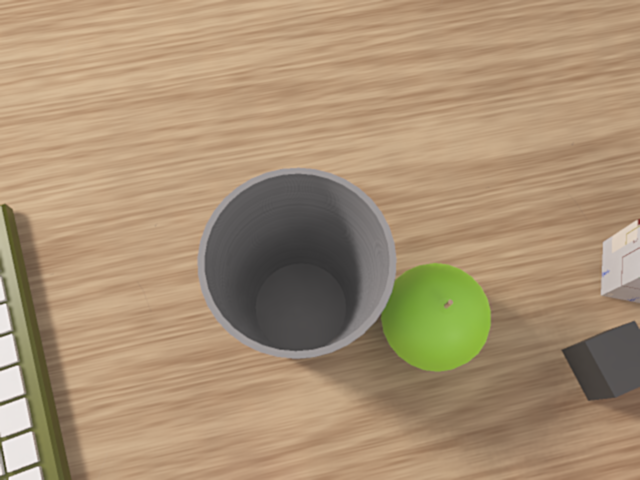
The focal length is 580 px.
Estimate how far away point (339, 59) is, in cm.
41.6
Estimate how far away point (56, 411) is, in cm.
33.3
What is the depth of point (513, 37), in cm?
42.4
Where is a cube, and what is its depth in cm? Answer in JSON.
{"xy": [607, 362], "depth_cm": 31.7}
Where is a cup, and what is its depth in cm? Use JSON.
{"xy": [296, 263], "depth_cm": 36.2}
